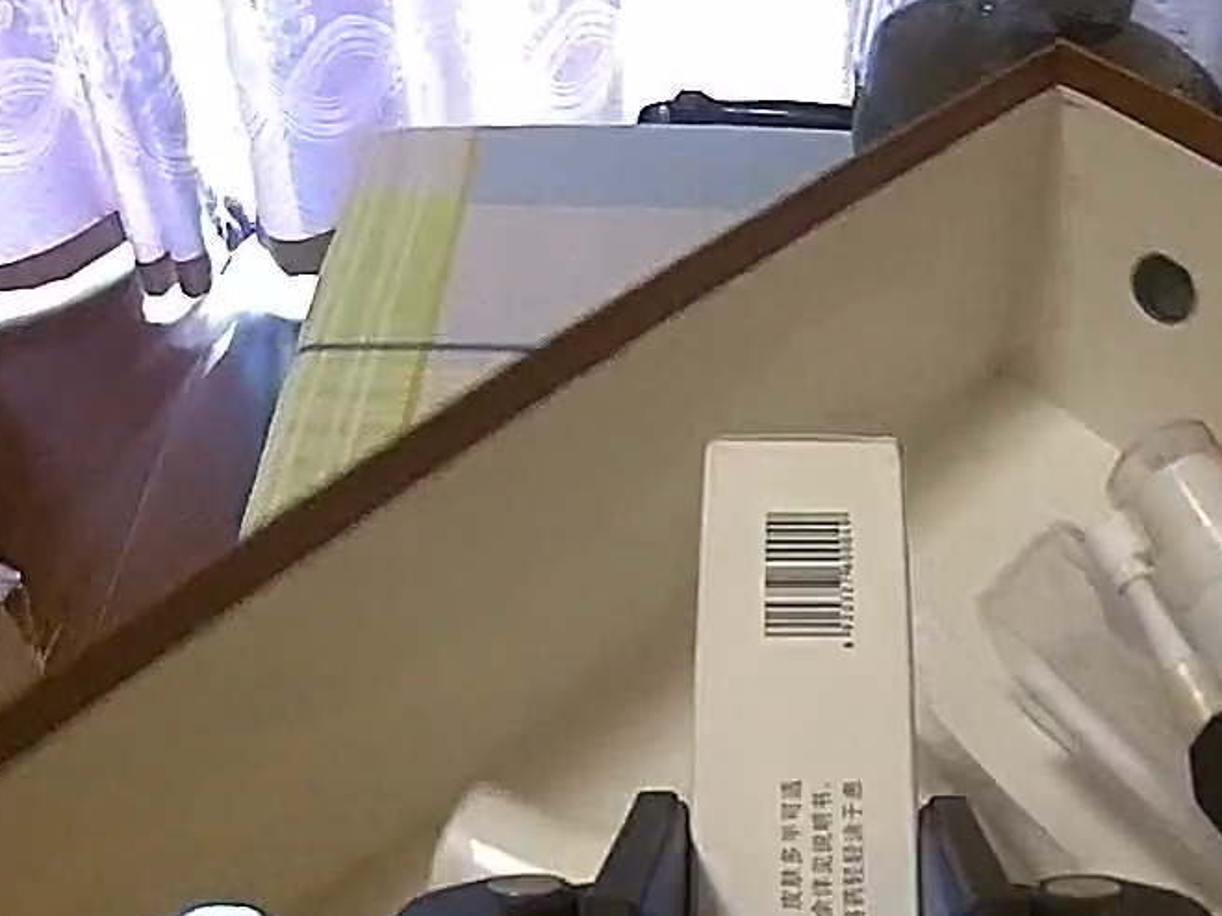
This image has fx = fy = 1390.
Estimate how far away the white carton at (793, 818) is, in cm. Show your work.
True span ~ 2.4 cm
Edge pixels: (692, 818), (916, 818)
Apparent span = 916 - 692 = 224 px
Distance = focal length * true span / apparent span = 1390 * 2.4 / 224 = 14.9 cm
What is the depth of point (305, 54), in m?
1.373
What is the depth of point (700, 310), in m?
0.276
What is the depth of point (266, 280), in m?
1.542
